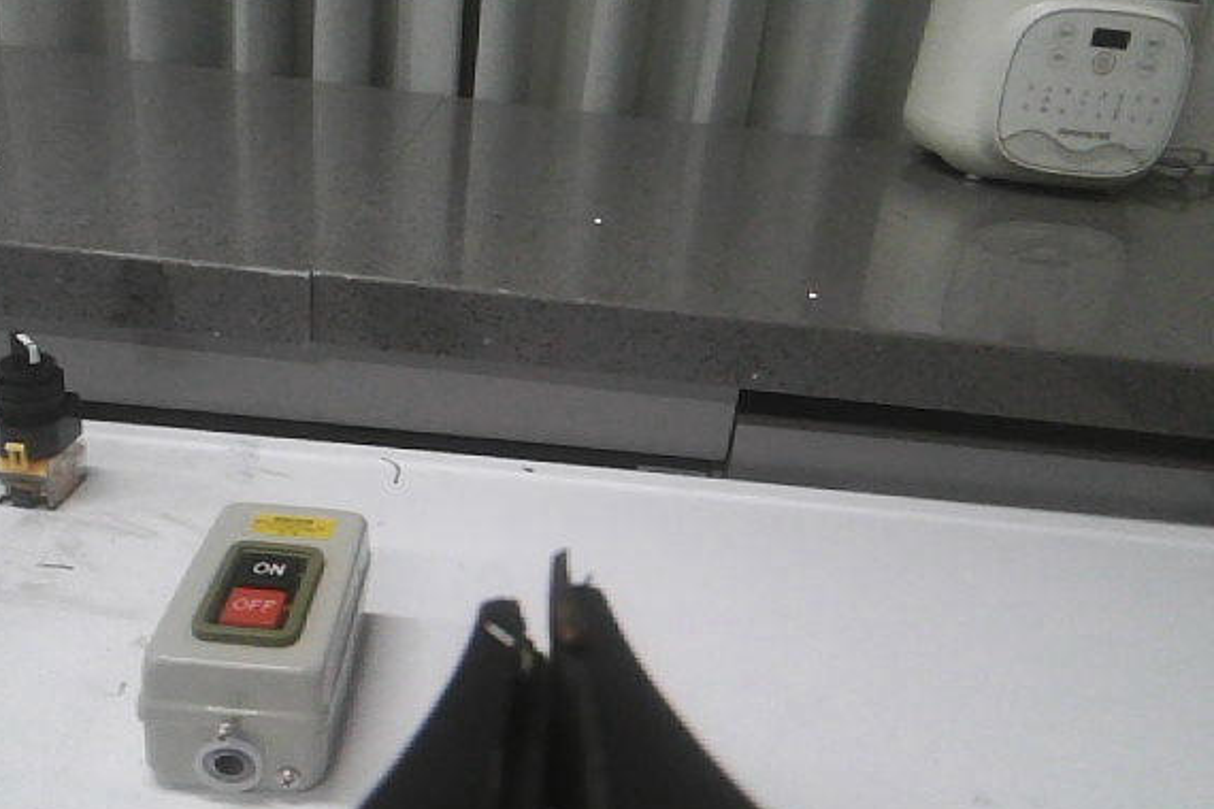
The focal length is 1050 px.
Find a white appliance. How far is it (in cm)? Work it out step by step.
Pixel: (1051, 77)
Endpoints: (931, 7), (1191, 58)
Apparent span = √((1191 - 931)² + (58 - 7)²) = 265 px
Actual span ≈ 20.2 cm
Depth = focal length · actual span / apparent span = 1050 · 20.2 / 265 = 80.0 cm
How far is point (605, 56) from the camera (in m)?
1.08
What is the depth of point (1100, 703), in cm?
42.0
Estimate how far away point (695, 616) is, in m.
0.45
